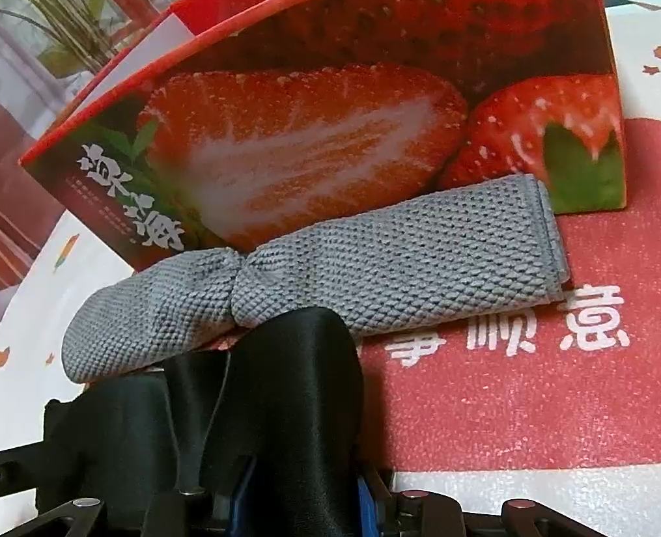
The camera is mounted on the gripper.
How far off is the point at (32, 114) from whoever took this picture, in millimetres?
522 mm
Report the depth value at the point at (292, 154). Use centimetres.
21.1 cm
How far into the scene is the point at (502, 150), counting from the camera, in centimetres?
18.2 cm
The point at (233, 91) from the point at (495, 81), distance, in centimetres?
10.1 cm
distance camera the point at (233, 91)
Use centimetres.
18.8 cm
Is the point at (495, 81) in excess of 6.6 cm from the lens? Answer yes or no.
Yes
